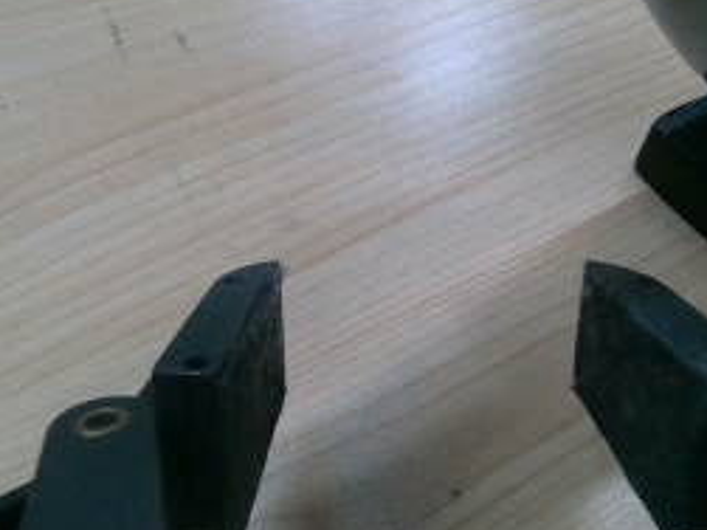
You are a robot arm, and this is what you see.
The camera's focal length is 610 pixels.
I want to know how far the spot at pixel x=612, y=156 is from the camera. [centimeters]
17.3
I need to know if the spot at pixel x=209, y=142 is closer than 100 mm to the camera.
No
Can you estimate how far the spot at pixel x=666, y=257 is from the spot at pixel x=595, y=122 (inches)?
2.1
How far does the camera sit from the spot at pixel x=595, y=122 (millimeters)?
183
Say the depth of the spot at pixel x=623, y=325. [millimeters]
84
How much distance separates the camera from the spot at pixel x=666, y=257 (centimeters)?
15.0
